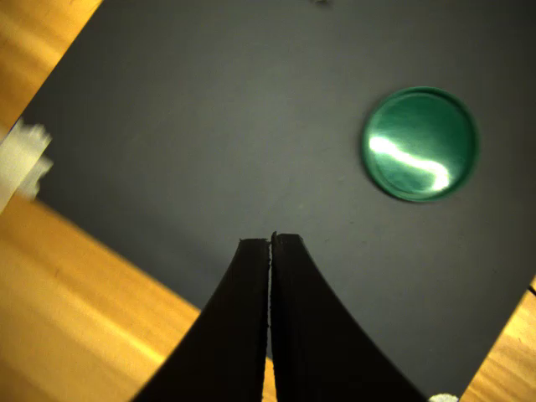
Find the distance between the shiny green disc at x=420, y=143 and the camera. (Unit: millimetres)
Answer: The shiny green disc at x=420, y=143 lies at roughly 338 millimetres from the camera.
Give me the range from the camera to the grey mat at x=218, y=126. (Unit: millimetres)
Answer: The depth of the grey mat at x=218, y=126 is 339 millimetres.
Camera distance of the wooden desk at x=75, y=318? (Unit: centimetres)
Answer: Relative to the camera, the wooden desk at x=75, y=318 sits at a depth of 32.9 centimetres.
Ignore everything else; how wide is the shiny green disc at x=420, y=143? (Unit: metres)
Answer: A gripper closing on the shiny green disc at x=420, y=143 needs an opening of about 0.078 metres.
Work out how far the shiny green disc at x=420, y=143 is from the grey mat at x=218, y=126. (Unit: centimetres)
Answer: The Euclidean distance from the shiny green disc at x=420, y=143 to the grey mat at x=218, y=126 measures 13.5 centimetres.
